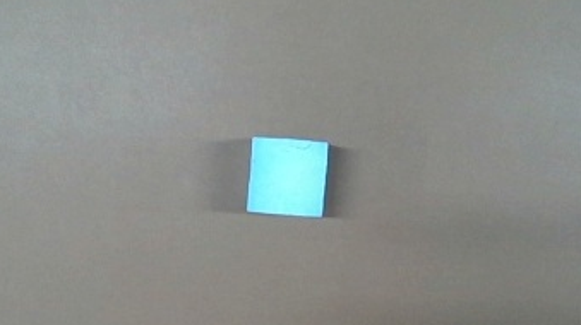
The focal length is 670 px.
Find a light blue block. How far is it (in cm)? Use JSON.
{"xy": [287, 185], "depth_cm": 52.7}
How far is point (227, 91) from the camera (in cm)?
57.3
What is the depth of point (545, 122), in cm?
57.1
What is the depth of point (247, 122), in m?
0.58
